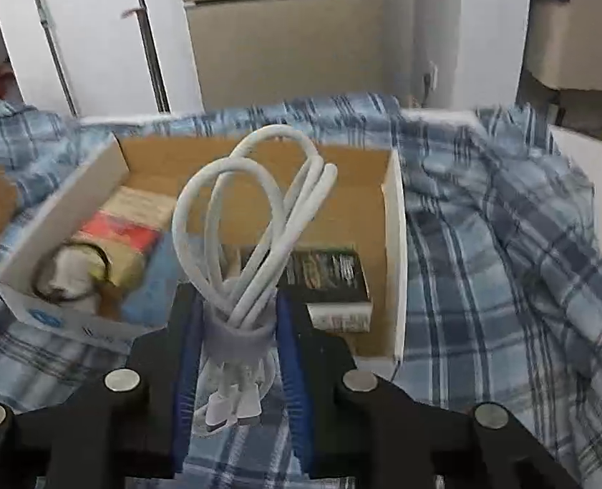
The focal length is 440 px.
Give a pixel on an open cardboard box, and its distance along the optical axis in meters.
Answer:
(396, 207), 0.282 meters

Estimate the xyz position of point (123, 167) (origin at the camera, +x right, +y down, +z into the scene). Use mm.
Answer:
(-156, -66, 361)

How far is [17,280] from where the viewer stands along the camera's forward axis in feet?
0.791

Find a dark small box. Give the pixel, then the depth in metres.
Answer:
[331,276], 0.222 metres

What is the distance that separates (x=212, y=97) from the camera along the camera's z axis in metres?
1.156

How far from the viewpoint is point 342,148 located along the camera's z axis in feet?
1.077

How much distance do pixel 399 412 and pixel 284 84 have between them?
3.815 feet

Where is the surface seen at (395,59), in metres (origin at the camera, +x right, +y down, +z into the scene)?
(0.393, -0.712, 1.606)

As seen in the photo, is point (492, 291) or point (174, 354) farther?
point (492, 291)

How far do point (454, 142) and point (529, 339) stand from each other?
18.3 cm

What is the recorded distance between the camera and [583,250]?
0.793 ft

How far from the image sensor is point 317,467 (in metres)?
0.070

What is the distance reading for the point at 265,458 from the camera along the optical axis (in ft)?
0.656

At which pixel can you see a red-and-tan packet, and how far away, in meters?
[120, 240], 0.278 meters

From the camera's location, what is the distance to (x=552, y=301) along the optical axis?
0.236 metres

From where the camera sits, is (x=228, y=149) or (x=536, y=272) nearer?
(x=536, y=272)

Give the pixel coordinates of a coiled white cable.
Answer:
(256, 222)

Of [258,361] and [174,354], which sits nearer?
[174,354]

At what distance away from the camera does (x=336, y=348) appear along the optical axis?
96 mm

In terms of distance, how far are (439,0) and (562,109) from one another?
2.975 ft

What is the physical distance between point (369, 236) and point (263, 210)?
0.275ft
